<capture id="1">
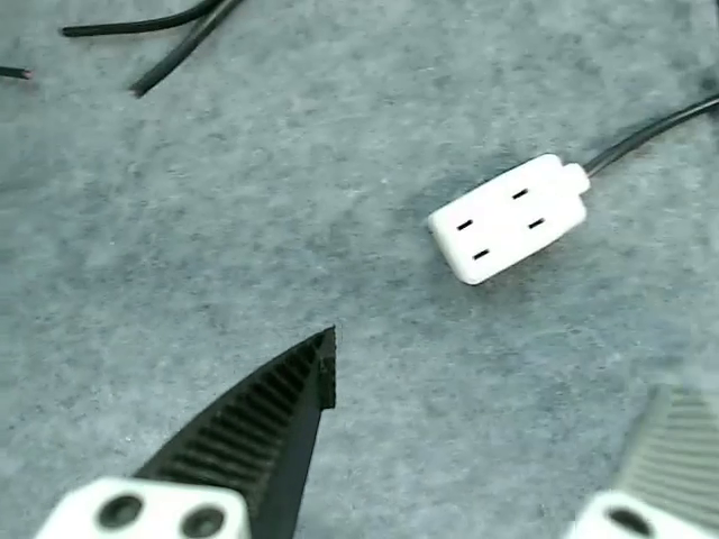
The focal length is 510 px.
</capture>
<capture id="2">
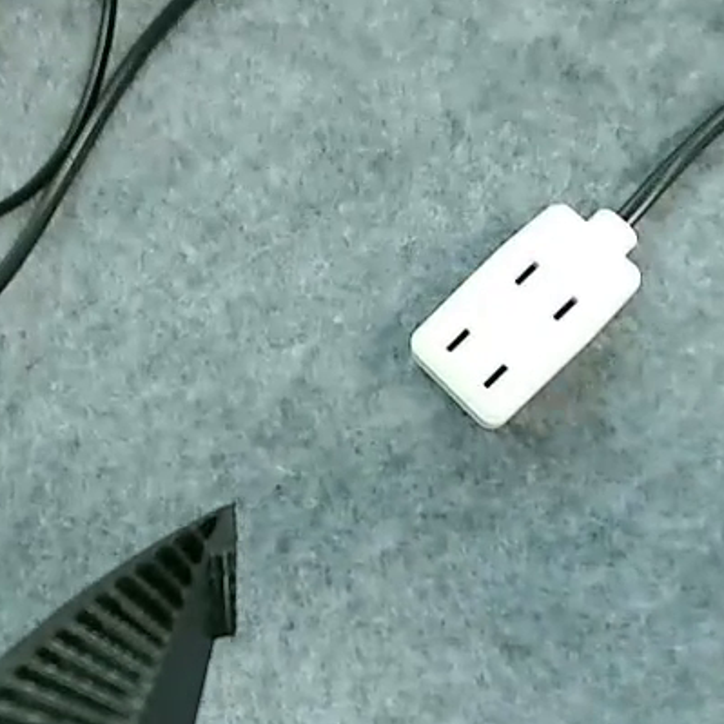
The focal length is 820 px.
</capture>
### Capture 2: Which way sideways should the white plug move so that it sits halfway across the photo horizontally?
Left

